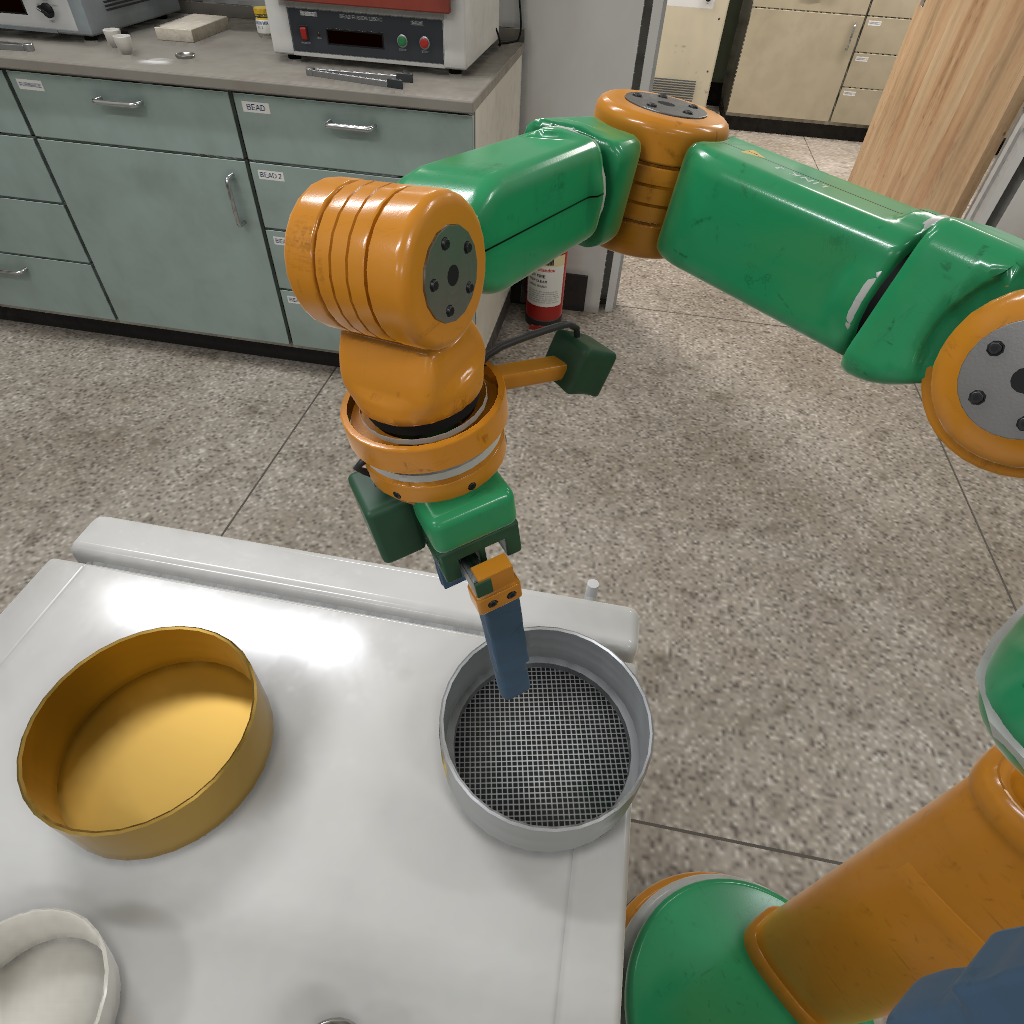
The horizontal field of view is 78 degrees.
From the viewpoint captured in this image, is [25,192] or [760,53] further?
[760,53]

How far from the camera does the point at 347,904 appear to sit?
1.324 feet

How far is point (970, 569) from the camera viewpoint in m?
1.74

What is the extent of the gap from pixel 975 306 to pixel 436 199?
0.20 m

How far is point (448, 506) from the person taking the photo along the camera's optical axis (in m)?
0.26

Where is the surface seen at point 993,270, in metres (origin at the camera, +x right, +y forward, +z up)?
(0.176, 0.230, 0.088)

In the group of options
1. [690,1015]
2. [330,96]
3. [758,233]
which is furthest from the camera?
[330,96]

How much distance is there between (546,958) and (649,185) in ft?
1.48

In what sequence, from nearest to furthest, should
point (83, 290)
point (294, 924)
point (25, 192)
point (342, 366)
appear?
point (342, 366) → point (294, 924) → point (25, 192) → point (83, 290)

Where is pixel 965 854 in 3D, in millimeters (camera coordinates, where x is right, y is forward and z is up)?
(384, 533, -290)

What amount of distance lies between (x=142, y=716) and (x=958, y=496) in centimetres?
222.3

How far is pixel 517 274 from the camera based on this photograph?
258 millimetres

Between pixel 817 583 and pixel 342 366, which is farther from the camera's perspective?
pixel 817 583

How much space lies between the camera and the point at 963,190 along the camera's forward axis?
220.7cm

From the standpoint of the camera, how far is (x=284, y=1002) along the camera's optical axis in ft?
1.21

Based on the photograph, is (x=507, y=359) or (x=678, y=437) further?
(x=507, y=359)

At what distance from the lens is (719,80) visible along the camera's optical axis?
485.7 cm

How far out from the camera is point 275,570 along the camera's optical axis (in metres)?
0.59

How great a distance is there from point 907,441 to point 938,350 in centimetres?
221.0

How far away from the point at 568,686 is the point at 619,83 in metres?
2.21

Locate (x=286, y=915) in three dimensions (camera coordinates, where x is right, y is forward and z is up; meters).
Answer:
(-0.143, 0.398, -0.255)

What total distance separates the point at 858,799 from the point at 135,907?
1354mm

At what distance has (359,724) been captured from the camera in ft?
1.60
